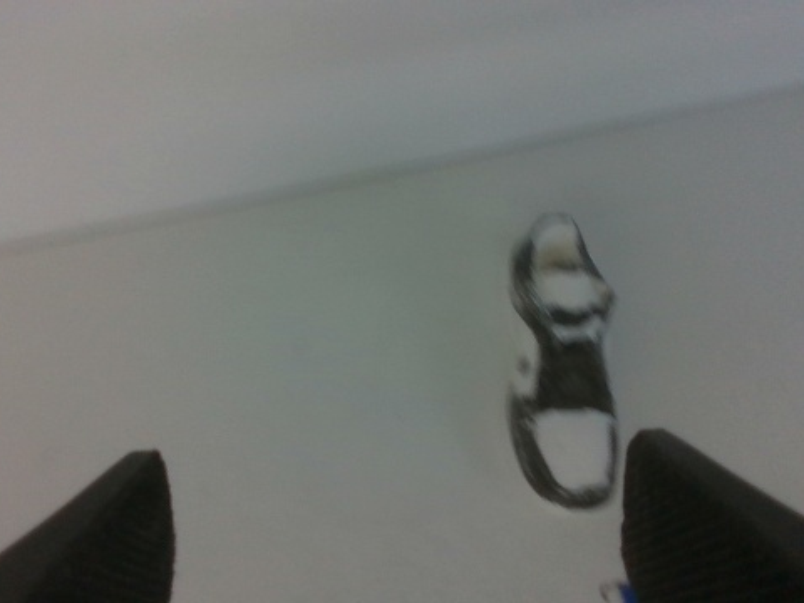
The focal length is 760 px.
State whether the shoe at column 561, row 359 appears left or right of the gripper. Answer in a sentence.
The lateral correction needed for the shoe at column 561, row 359 is to the right.
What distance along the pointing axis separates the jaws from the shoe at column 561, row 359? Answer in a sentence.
The remaining forward travel before the fingers are even with the shoe at column 561, row 359 is 9.5 inches.
